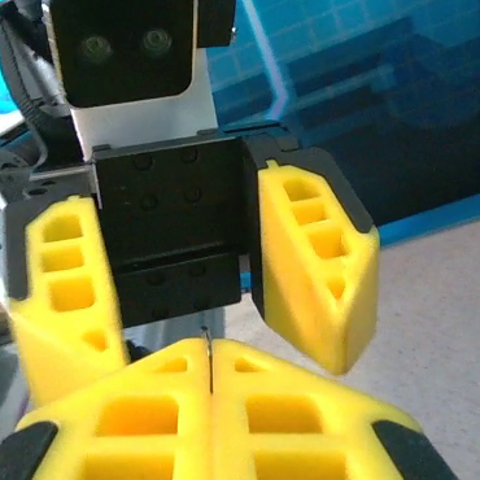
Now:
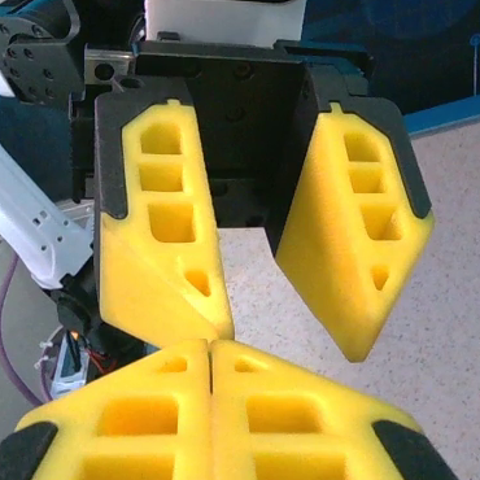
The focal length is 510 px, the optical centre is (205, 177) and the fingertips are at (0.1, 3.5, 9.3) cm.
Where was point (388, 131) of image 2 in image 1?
[323, 172]
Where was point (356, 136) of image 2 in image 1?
[294, 182]
